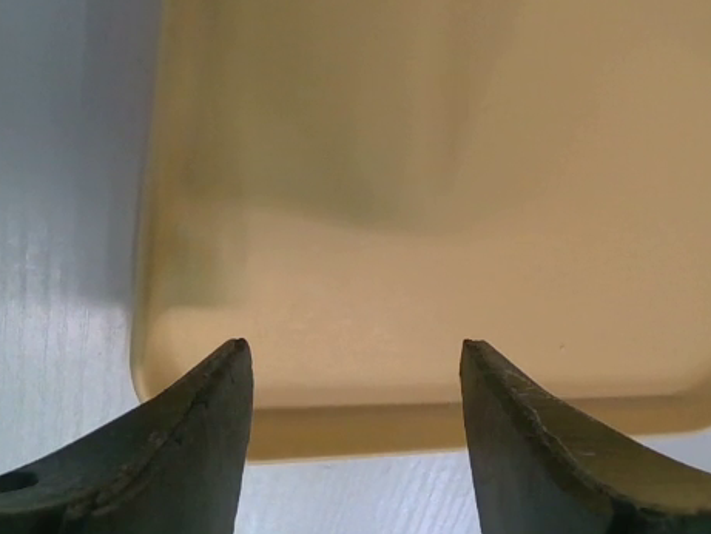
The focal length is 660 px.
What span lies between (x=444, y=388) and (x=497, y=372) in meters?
0.088

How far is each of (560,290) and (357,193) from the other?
0.251 feet

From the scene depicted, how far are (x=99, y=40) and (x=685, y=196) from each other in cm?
16.8

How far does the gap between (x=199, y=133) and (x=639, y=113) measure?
4.64 inches

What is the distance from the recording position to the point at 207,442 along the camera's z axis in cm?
10.2

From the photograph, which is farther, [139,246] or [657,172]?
[657,172]

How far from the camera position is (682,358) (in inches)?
9.23

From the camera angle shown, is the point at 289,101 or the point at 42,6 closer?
the point at 42,6

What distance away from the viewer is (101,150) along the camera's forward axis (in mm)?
140

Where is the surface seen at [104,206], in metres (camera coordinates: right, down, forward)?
(-0.055, -0.013, 0.146)

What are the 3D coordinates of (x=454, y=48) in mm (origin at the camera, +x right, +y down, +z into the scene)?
(23, -51, 155)

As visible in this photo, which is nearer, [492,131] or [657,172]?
[492,131]

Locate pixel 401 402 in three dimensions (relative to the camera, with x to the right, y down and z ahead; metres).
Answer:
(0.014, 0.041, 0.200)

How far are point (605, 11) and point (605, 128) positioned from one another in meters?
0.031

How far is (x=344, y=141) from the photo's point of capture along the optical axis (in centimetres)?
15.6

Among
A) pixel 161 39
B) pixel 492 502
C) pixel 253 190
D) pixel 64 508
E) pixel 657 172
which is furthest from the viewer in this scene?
pixel 657 172

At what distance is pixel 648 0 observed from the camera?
16.6 centimetres

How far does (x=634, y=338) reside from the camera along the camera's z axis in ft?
0.727

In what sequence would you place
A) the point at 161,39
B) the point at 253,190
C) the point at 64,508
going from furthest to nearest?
the point at 253,190 → the point at 161,39 → the point at 64,508

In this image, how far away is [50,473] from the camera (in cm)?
7.7

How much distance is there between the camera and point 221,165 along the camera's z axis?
15.0cm

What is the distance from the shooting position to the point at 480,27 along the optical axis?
15.5 centimetres

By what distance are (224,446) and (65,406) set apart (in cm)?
7.1
